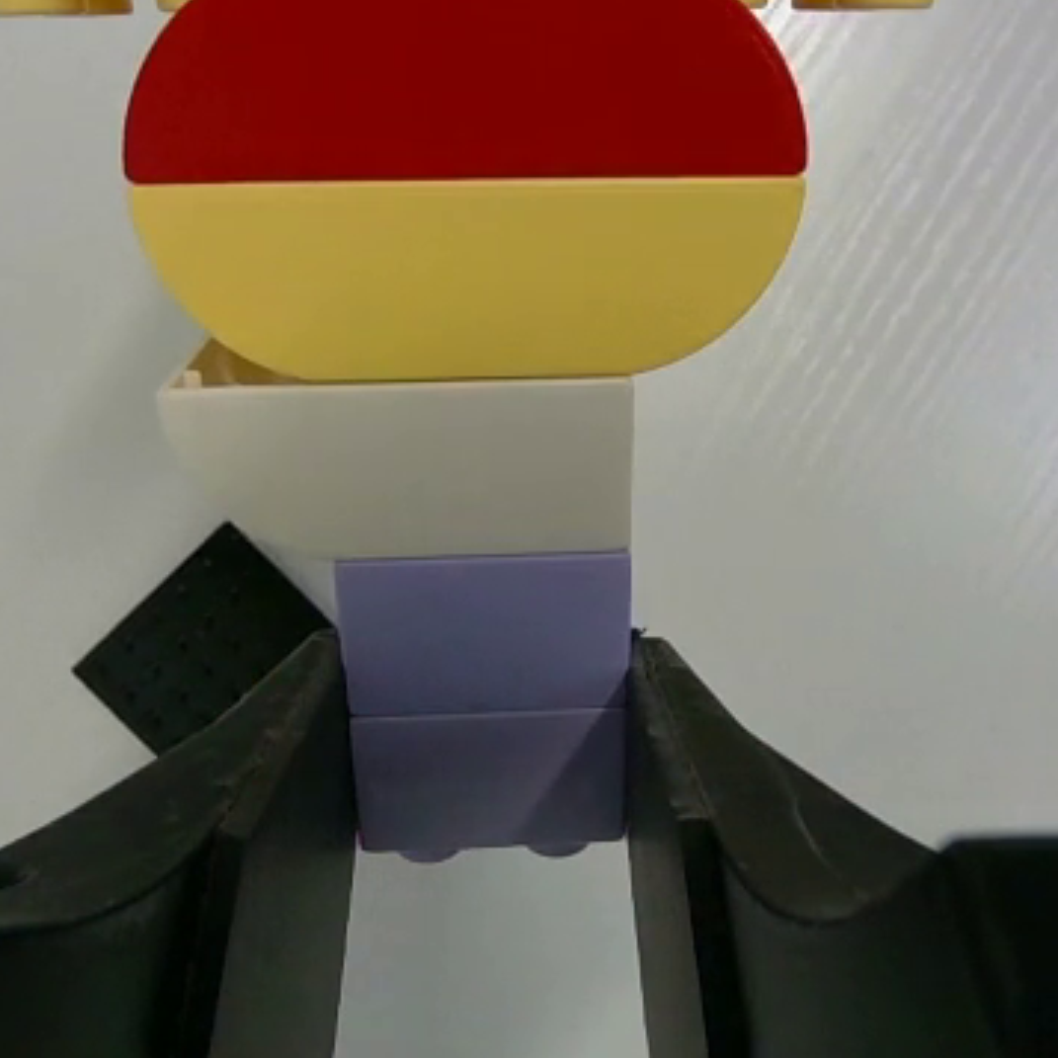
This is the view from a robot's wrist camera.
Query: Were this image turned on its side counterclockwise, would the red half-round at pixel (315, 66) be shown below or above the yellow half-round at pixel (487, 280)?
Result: Below
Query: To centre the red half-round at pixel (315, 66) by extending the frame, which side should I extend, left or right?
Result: Left
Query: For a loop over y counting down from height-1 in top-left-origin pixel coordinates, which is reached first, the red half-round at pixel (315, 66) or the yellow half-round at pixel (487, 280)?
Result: The yellow half-round
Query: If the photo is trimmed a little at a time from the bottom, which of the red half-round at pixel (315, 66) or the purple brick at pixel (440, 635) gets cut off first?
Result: The purple brick
